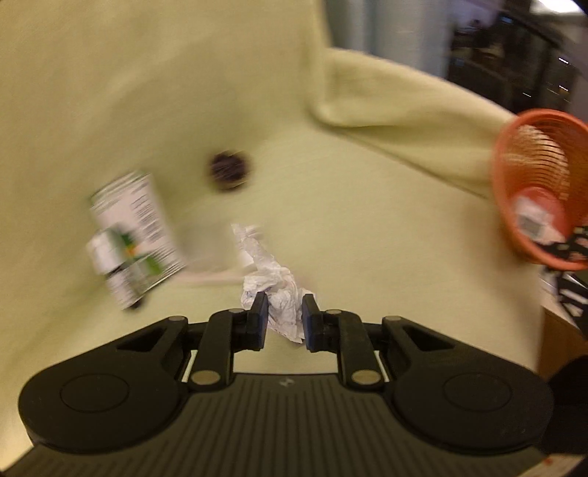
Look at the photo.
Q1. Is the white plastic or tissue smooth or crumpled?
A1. Crumpled

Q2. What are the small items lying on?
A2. They are lying on a pale yellow-green cloth.

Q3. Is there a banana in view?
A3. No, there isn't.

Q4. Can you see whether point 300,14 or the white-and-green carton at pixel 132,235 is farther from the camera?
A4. Point 300,14.

